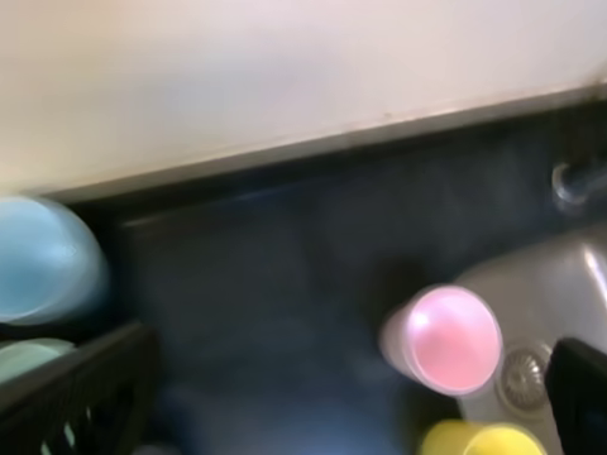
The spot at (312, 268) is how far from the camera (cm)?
35.7
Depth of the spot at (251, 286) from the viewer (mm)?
343
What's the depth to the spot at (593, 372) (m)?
0.076
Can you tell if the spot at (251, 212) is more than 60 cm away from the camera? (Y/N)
N
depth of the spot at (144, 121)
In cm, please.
24.9
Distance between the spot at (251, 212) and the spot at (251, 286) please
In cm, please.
6.3
